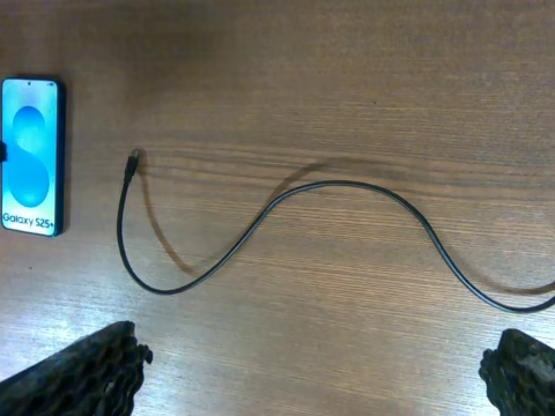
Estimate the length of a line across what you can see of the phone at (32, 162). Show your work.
True span ≈ 15.7 cm
Edges: (32, 79), (32, 232)
Span in pixels = 232 - 79 = 153 px
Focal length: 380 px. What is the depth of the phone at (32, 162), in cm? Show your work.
Distance = focal length * true span / span in pixels = 380 * 15.7 / 153 = 39.0 cm
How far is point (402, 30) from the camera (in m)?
0.300
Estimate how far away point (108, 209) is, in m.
0.375
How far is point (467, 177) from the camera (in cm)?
29.6
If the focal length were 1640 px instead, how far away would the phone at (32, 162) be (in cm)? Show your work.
Distance = focal length * true span / span in pixels = 1640 * 15.7 / 153 = 168.3 cm
